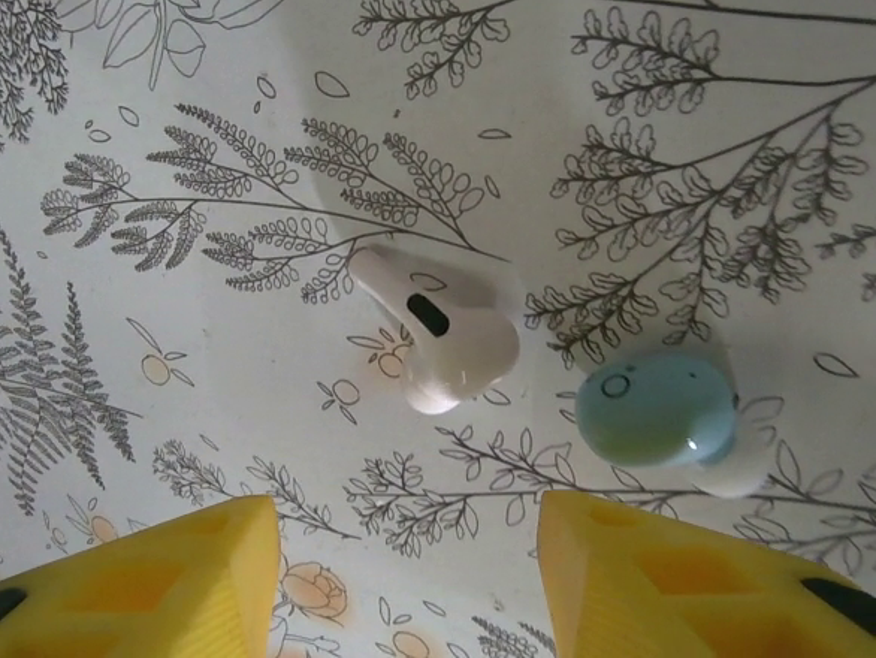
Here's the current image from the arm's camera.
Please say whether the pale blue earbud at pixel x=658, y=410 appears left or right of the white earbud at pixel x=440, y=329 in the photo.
Right.
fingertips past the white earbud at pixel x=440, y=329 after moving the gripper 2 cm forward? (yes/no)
Yes.
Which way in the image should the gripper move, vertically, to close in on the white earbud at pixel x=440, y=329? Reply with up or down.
Up.
